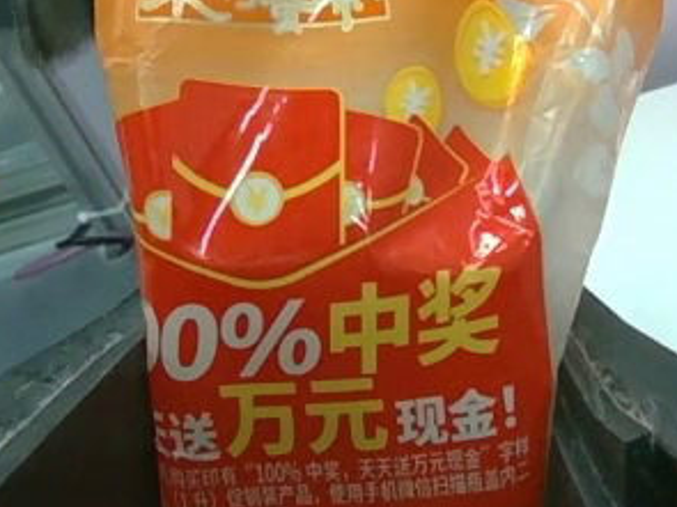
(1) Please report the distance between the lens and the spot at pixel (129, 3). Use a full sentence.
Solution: From the lens, the spot at pixel (129, 3) is about 3.5 inches away.
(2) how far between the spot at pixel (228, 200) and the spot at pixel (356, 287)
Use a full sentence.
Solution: Measured point to point, the spot at pixel (228, 200) and the spot at pixel (356, 287) are 0.5 inches apart.
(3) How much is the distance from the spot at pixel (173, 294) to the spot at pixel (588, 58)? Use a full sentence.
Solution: A string stretched from the spot at pixel (173, 294) to the spot at pixel (588, 58) would measure 1.8 inches.
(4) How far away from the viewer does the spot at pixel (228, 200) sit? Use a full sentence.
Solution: The distance between the camera and the spot at pixel (228, 200) comes out to 3.4 inches.
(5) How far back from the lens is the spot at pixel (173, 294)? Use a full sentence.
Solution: Along the camera's viewing axis, the spot at pixel (173, 294) is 3.5 inches out.
